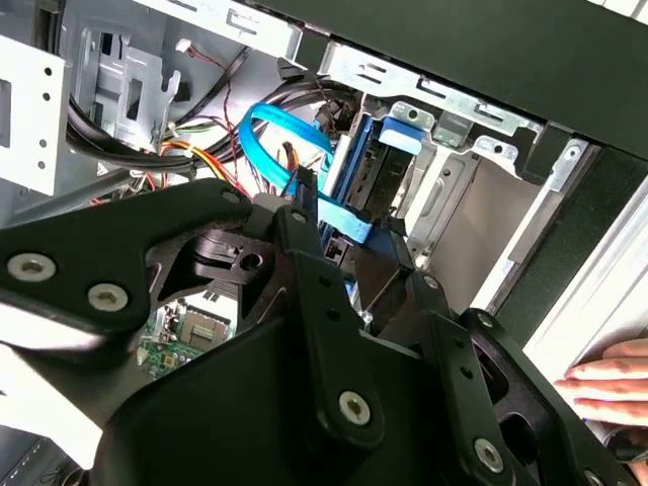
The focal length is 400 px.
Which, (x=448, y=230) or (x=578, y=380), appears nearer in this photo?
(x=448, y=230)

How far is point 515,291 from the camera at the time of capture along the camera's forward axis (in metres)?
0.163

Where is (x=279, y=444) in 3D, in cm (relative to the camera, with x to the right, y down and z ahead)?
(-0.6, 3.1, 6.1)

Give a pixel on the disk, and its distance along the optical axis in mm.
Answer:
(380,182), 174 mm

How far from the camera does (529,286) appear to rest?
0.530 ft

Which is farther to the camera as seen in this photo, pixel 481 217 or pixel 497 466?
pixel 481 217

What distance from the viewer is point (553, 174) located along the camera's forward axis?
0.151m

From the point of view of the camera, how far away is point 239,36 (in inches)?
5.64

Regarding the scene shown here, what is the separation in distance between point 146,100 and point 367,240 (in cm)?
19.8

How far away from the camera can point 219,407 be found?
0.204ft

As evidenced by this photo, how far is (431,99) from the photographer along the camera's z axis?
145 mm

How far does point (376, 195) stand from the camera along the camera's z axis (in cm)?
17.6

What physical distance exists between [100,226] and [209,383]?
0.125 ft

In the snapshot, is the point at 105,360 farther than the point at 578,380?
No

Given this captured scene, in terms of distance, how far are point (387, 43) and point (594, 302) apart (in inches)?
12.98

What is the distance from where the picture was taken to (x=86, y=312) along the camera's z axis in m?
0.061

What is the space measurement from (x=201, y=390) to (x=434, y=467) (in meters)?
0.042

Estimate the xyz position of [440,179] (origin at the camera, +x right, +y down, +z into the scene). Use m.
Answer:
(0.095, -0.049, 0.322)
